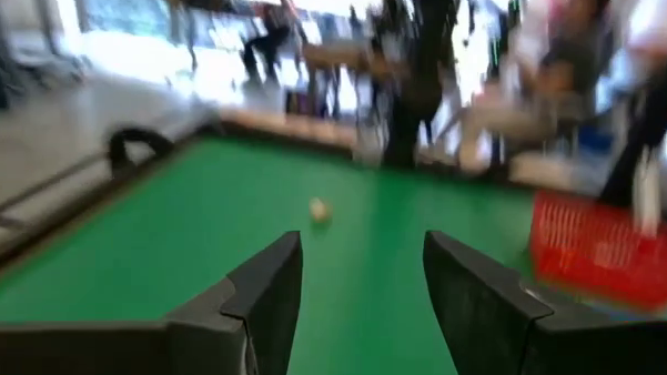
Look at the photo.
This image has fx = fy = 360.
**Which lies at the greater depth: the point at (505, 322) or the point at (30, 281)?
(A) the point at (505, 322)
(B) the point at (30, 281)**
B

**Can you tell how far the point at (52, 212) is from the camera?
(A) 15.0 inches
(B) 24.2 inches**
A

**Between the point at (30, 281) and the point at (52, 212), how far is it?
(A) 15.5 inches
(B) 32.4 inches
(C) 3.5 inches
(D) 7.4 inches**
C

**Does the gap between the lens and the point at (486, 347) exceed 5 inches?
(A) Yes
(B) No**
B

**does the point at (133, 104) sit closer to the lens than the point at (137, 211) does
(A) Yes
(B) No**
B

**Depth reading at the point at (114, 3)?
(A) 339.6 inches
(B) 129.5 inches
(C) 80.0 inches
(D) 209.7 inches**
B

